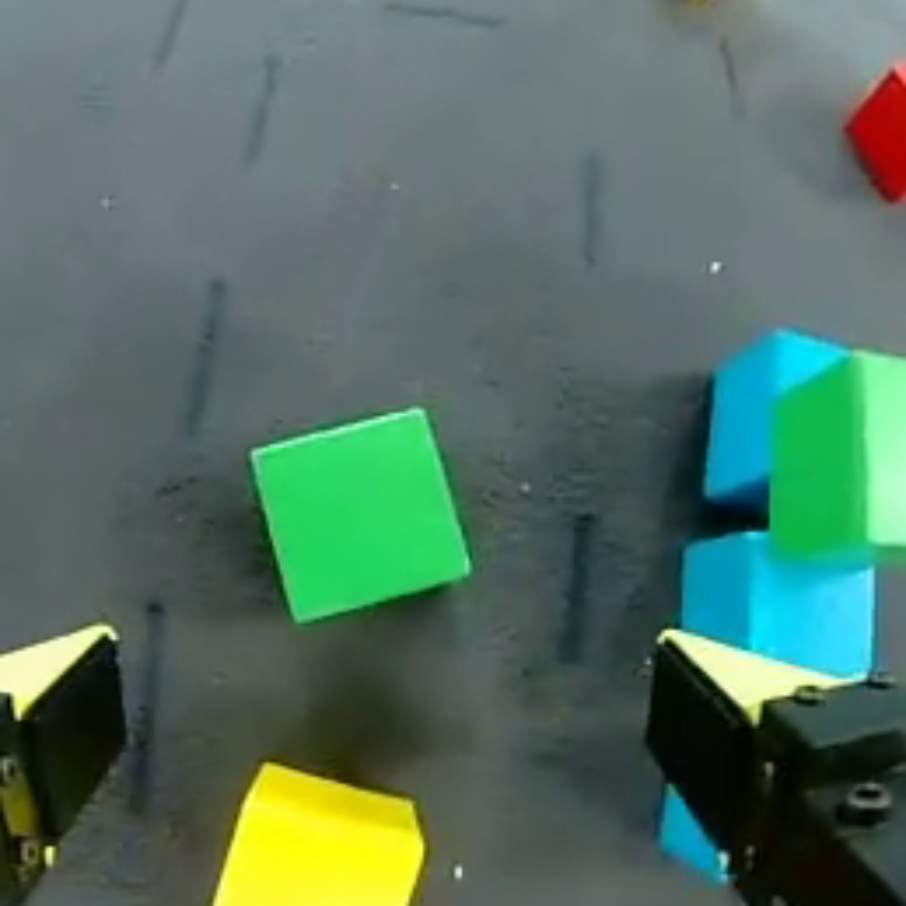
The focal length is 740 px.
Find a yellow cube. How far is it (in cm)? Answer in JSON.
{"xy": [316, 872], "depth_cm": 9.7}
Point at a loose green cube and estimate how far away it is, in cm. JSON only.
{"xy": [362, 512], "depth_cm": 11.8}
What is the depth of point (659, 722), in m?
0.099
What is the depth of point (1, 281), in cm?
16.0
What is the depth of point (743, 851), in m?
0.066
